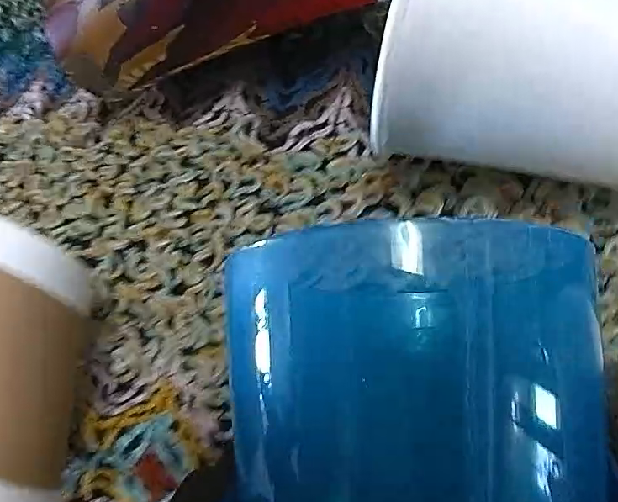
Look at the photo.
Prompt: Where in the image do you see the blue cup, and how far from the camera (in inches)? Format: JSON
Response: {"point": [424, 496], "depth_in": 2.8}

